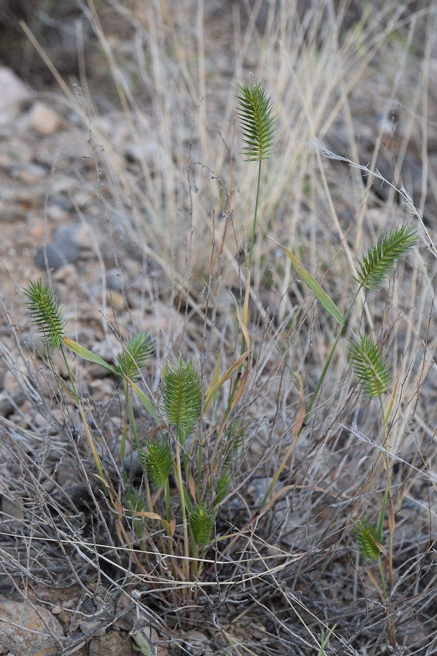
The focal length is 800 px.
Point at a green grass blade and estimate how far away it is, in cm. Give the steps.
Pixel: (314, 287)
Opposite edges: (270, 237), (342, 323)
Apparent size = √((342 − 270)² + (323 − 237)²) = 112 px
Actual size ≈ 2.9 cm
Depth = focal length × actual size / apparent size = 800 × 2.9 / 112 = 20.7 cm
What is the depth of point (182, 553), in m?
0.225
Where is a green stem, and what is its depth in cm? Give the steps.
Pixel: (84, 421)
Opposite edges: (60, 346), (106, 494)
Apparent size = √((106 − 60)² + (494 − 346)²) = 155 px
Actual size ≈ 4.1 cm
Depth = focal length × actual size / apparent size = 800 × 4.1 / 155 = 21.2 cm
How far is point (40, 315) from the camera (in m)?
0.190
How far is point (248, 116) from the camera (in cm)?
19.1
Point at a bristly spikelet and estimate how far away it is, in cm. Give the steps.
Pixel: (256, 121)
Opposite edges: (250, 80), (260, 159)
Apparent size = √((260 − 250)² + (159 − 80)²) = 80 px
Actual size ≈ 1.9 cm
Depth = focal length × actual size / apparent size = 800 × 1.9 / 80 = 19.0 cm
